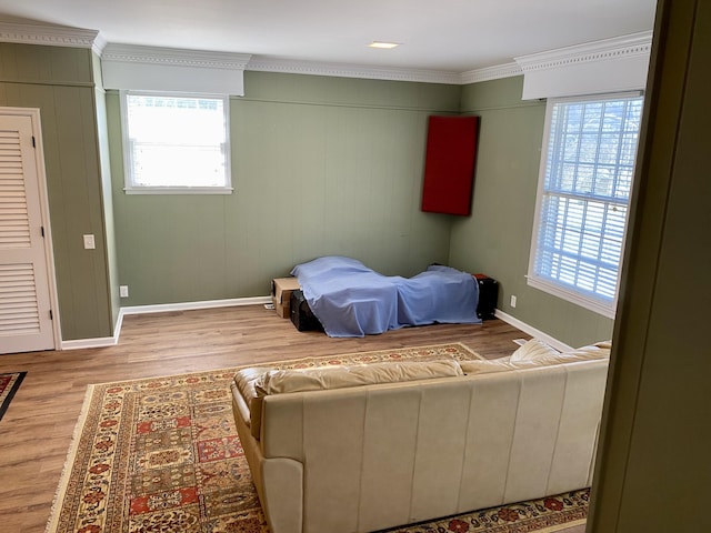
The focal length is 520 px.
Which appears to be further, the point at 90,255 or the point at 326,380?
the point at 90,255

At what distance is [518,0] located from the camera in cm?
301

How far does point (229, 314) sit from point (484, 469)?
12.5ft

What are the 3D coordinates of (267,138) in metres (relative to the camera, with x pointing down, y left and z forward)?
(-1.43, 0.99, 5.81)

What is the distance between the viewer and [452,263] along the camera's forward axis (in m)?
6.76

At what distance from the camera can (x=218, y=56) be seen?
5289 millimetres

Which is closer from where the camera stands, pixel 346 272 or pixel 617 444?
pixel 617 444

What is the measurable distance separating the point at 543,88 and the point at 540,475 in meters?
3.55

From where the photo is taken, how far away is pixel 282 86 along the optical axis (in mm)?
5750

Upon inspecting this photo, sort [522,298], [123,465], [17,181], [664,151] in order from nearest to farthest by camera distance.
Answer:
[664,151]
[123,465]
[17,181]
[522,298]

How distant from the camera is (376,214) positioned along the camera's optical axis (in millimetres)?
6414

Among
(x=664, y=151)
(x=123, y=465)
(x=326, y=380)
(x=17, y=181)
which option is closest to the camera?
(x=664, y=151)

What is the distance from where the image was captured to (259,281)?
20.1 ft

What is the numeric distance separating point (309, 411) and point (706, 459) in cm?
166

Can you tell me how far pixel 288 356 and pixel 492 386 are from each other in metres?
2.58

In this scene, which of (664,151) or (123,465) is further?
(123,465)

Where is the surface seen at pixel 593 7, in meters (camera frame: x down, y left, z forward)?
(-1.55, -1.43, 3.12)

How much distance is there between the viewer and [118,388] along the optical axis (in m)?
3.96

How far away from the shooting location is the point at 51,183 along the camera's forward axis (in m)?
4.37

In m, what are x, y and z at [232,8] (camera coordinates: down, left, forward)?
(-1.66, 0.79, 3.35)

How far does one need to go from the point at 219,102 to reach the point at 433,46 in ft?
7.87

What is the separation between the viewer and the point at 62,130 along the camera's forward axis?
431 centimetres

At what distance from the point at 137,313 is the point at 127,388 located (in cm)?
186
